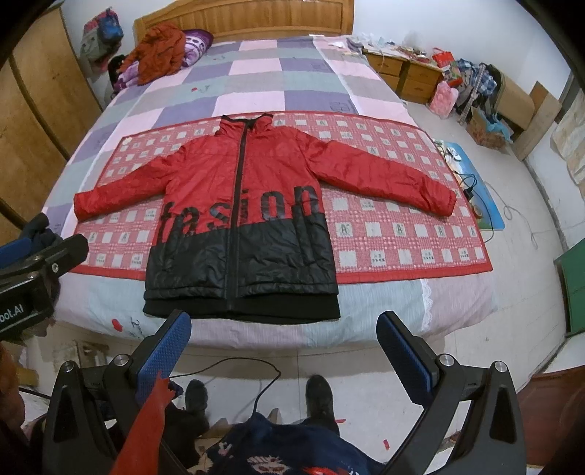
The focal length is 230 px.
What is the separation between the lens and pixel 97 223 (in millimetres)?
583

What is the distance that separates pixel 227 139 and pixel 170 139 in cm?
29.8

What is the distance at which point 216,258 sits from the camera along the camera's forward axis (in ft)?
1.64

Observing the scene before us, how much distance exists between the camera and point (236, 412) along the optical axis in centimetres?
81.4

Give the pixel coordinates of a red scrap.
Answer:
[146, 428]

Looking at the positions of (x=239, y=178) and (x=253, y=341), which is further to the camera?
(x=239, y=178)

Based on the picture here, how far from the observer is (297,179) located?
0.59 metres

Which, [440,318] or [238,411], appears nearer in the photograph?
[440,318]

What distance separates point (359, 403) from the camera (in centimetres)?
82.2

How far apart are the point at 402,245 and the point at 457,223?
268 mm

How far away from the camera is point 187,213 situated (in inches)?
21.93

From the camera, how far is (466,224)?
0.58 m

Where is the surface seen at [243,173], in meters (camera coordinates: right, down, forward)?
(-0.124, -0.209, 0.618)

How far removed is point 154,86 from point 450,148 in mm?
1955

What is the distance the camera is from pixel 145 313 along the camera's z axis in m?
0.47

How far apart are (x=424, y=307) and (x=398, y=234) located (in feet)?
0.70

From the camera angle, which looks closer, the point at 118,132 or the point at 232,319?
the point at 232,319

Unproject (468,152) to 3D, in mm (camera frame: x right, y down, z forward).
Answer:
(1823, -936, 1550)
